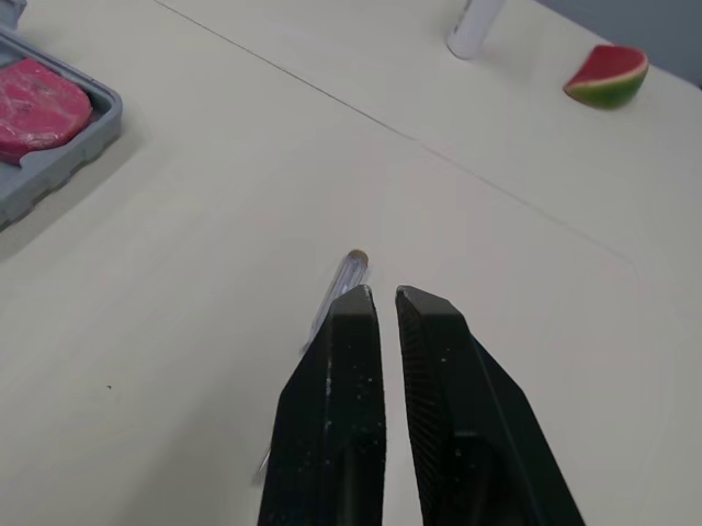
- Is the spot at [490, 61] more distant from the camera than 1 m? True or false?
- false
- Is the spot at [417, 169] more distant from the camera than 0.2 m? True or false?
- true
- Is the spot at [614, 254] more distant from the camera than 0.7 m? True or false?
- false
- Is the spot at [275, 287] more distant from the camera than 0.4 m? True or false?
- false
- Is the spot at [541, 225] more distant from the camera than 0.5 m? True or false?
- false
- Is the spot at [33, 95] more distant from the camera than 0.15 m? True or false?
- true
